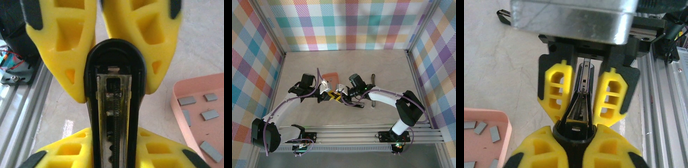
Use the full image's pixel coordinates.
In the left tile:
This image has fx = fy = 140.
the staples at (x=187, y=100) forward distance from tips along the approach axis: 13.4 cm
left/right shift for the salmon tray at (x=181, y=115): 10.0 cm right
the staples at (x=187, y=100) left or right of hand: right
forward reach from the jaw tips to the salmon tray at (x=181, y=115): 8.9 cm
